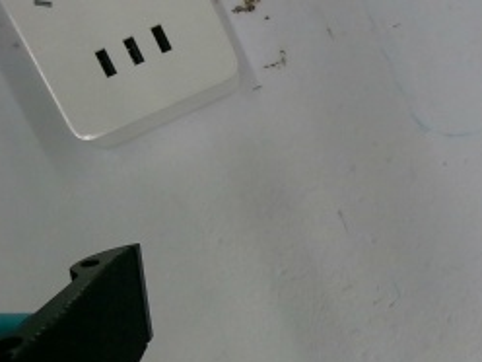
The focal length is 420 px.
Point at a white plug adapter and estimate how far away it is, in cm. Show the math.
Location: (133, 57)
Opposite edges: (39, 72), (236, 72)
Size in pixels = 236 − 39 = 197 px
Real size ≈ 8.9 cm
Distance from the camera = focal length × real size / size in pixels = 420 × 8.9 / 197 = 19.0 cm
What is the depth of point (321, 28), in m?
0.24
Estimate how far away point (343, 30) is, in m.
0.24
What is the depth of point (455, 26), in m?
0.25
